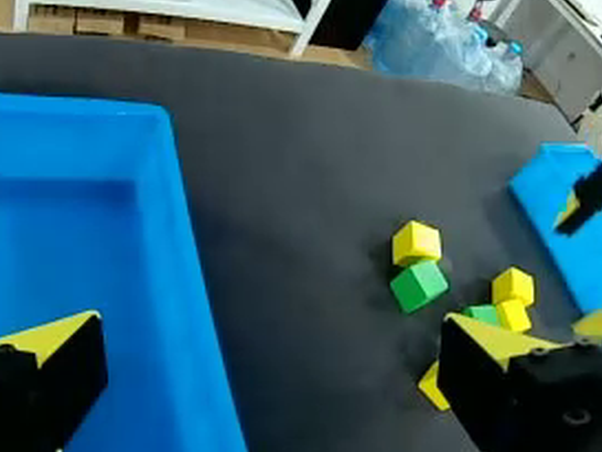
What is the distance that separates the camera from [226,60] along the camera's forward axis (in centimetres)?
45.1

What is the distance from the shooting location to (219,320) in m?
0.30

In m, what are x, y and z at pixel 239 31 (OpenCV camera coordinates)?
(-0.248, -0.786, 1.760)

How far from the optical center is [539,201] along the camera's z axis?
52.1cm

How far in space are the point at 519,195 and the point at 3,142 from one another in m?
0.55

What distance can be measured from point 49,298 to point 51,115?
11.1 cm

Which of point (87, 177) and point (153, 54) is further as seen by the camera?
point (153, 54)

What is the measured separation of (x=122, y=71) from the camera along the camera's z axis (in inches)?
14.88

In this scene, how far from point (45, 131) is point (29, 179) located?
1.91 inches

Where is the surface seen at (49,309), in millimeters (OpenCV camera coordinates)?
(-148, 55, 246)

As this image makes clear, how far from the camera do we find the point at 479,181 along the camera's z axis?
53.8 cm

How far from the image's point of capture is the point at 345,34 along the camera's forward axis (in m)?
1.94

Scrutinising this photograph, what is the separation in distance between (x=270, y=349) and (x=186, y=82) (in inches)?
9.98

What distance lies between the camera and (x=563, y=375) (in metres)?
0.07

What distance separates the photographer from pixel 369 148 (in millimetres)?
474

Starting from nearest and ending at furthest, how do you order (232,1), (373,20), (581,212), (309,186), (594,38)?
(581,212)
(309,186)
(232,1)
(373,20)
(594,38)

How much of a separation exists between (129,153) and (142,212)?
0.04m

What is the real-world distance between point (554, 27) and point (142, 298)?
317.5cm

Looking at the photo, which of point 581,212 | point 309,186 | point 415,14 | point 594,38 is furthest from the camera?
point 594,38

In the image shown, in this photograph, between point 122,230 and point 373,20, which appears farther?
point 373,20

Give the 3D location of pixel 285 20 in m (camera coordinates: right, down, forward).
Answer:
(-0.055, -0.797, 1.688)

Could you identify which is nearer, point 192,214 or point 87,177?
point 87,177

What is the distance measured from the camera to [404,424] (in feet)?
1.03
